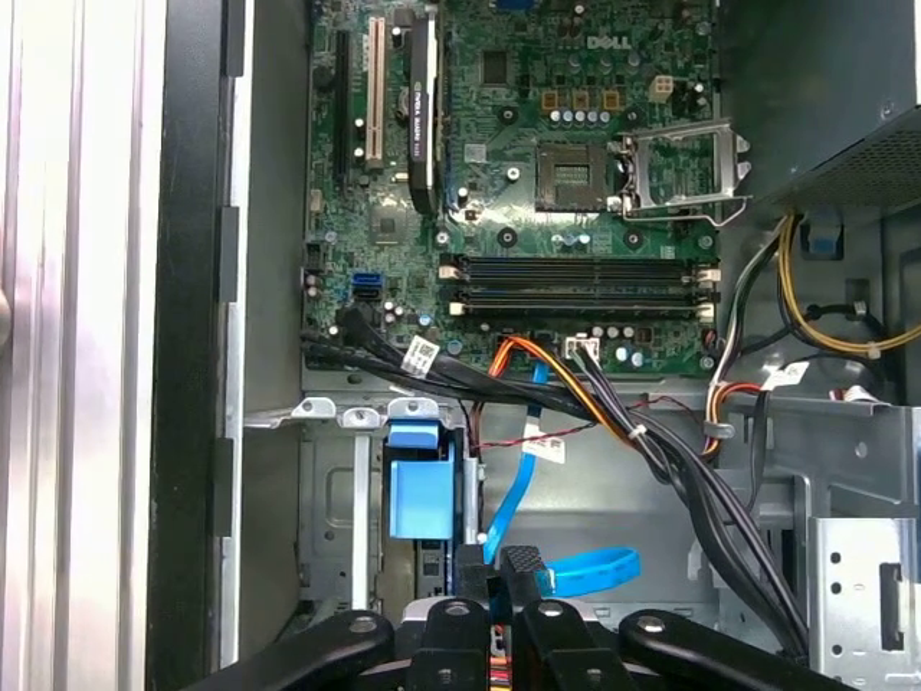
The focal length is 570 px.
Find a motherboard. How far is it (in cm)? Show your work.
Pixel: (547, 173)
Opposite edges: (308, 187), (707, 187)
Size in pixels = 707 - 308 = 399 px
Actual size ≈ 23.8 cm
Distance = focal length · actual size / size in pixels = 570 · 23.8 / 399 = 34.0 cm
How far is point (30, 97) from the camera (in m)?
0.366
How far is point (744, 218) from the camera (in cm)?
33.4
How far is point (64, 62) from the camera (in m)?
0.367
